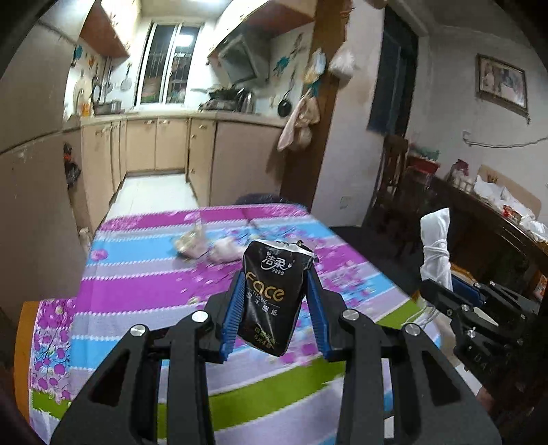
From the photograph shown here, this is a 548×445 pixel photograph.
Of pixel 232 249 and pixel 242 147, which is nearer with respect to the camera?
pixel 232 249

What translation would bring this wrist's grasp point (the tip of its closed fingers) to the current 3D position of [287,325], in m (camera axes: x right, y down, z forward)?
(0.006, 0.017, -0.030)

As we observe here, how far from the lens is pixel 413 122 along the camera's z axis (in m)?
1.604

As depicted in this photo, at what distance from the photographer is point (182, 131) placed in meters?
2.230

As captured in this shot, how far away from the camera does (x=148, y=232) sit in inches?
15.92

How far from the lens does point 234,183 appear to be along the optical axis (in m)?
1.318

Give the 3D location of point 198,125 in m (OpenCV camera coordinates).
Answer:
(-0.641, -0.839, 1.519)

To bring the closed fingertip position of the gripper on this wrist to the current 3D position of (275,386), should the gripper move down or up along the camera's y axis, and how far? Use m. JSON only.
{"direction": "down", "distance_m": 0.149}

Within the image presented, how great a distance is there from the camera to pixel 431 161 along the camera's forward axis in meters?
1.443

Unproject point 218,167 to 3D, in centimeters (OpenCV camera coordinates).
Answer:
(-35.3, -36.3, 121.8)

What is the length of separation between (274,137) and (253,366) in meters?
1.292

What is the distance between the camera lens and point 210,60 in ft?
7.011

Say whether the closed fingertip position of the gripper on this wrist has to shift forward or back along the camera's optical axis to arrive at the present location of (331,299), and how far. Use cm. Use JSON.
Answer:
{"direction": "back", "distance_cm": 4.3}

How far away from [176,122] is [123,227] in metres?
2.317

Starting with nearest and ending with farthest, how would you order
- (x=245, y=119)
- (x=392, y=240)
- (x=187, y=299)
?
(x=187, y=299)
(x=245, y=119)
(x=392, y=240)

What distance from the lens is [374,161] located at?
145.6 cm

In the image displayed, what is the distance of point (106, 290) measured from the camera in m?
0.242

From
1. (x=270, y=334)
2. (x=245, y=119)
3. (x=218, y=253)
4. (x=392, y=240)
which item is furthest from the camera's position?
(x=392, y=240)

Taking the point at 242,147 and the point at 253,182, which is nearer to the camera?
the point at 242,147

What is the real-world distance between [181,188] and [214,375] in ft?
7.085

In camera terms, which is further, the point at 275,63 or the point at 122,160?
the point at 122,160

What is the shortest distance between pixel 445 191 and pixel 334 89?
809 millimetres

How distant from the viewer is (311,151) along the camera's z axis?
47.73 inches

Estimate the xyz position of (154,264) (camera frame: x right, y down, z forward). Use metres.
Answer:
(-0.218, 0.067, 0.327)

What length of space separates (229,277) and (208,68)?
3.141 metres

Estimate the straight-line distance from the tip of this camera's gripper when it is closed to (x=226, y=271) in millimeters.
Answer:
242

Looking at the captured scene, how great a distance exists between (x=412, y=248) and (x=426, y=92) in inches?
63.92
